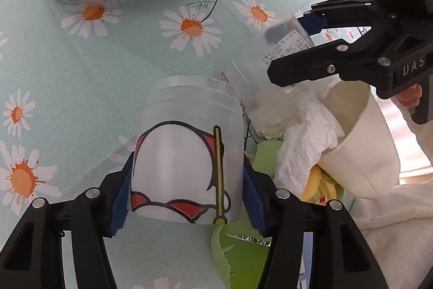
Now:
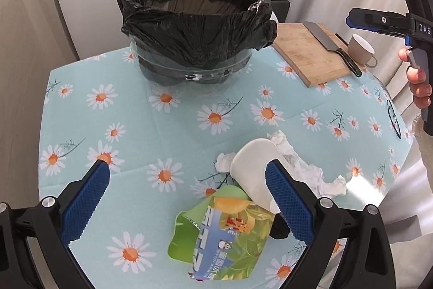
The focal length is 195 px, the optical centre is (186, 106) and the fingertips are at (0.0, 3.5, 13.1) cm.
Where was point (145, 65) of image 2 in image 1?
out of view
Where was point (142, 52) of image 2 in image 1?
out of view
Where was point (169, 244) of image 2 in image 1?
[229, 280]
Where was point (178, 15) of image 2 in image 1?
out of view
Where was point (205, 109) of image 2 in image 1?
[170, 16]
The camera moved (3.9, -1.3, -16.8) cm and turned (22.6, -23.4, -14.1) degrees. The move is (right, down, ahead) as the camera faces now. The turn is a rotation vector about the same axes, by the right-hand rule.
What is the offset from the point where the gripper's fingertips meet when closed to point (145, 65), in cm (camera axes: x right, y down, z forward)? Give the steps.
Same point in image 1: out of view, so can't triangulate
Depth by eye: about 31.5 cm
Right of the camera: about -6.8 cm
Down from the camera: about -6.8 cm
From the fingertips = (right, down, depth) - fingertips = (-6.8, -6.8, 31.5) - (0.0, 3.5, 13.1) = (-6.8, -10.3, 18.4) cm
Between the fingers? no
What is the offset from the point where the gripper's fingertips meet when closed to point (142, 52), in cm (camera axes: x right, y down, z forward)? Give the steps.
Same point in image 1: out of view, so can't triangulate
Depth by eye: about 29.1 cm
Right of the camera: about -6.9 cm
Down from the camera: about -8.4 cm
From the fingertips = (right, down, depth) - fingertips = (-6.9, -8.4, 29.1) - (0.0, 3.5, 13.1) = (-6.9, -11.9, 16.0) cm
Between the fingers? no
